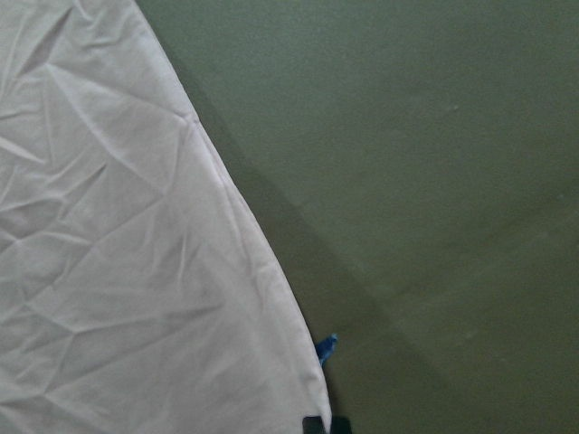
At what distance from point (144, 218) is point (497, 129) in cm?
15.3

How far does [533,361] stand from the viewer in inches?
6.40

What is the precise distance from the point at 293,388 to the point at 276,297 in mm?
38

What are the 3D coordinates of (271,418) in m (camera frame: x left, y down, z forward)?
(0.008, 0.085, 0.175)

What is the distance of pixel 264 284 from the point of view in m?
0.176

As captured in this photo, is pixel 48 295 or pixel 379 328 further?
pixel 48 295

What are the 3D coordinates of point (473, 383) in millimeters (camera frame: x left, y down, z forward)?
(-72, 67, 165)

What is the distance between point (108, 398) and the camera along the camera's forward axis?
0.186m

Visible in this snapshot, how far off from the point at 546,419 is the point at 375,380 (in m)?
0.066

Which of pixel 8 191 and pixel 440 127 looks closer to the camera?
pixel 440 127

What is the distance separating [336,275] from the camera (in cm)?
17.4

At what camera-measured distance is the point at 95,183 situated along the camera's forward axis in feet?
0.624

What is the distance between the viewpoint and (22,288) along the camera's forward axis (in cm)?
19.4

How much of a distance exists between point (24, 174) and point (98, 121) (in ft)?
0.143

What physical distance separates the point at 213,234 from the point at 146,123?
5.9 cm

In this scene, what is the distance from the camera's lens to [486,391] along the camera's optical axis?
164 mm

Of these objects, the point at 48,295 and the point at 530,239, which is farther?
the point at 48,295

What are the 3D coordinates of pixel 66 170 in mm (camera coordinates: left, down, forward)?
(103, -21, 192)

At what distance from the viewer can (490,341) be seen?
6.49 inches

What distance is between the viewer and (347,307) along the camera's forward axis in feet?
0.568

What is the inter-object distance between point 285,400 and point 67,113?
161 millimetres
